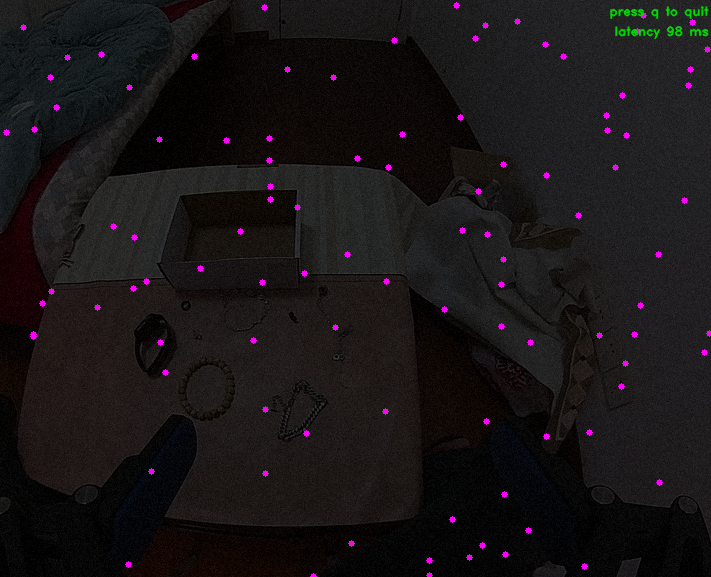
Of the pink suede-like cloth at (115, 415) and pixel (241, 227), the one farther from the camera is pixel (241, 227).
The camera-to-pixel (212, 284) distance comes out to 0.452 metres.
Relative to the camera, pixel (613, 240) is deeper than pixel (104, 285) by 0.232 metres.
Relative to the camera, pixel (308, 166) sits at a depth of 0.607 metres.
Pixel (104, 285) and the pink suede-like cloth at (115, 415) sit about 0.207 metres from each other.
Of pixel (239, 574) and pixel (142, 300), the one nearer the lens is pixel (142, 300).
